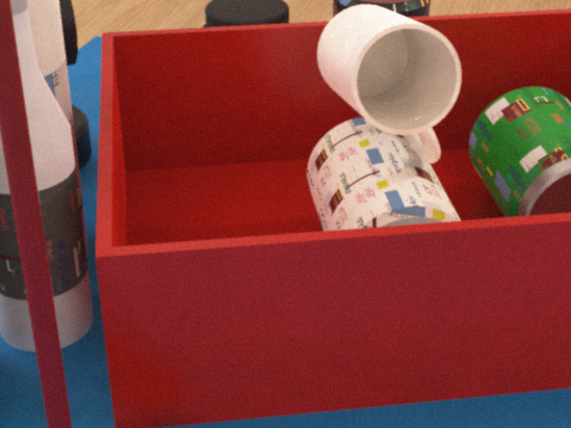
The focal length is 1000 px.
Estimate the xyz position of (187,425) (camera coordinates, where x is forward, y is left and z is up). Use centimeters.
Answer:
(57.3, 5.6, -12.0)

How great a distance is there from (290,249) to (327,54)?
0.626 ft

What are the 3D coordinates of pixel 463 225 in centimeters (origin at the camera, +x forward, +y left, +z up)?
(53.0, -9.4, -0.6)

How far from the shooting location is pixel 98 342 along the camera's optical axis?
2.081 ft

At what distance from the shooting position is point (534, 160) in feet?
2.22

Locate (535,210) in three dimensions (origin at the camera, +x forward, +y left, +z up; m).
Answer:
(0.668, -0.166, 0.002)

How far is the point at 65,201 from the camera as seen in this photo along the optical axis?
0.58 metres

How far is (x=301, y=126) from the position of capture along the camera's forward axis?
31.99 inches

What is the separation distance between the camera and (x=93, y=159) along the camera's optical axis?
834 millimetres

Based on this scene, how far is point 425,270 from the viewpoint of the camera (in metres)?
0.54

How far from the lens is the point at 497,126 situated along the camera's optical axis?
2.391 ft

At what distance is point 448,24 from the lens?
0.78 metres

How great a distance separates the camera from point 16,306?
0.61 m
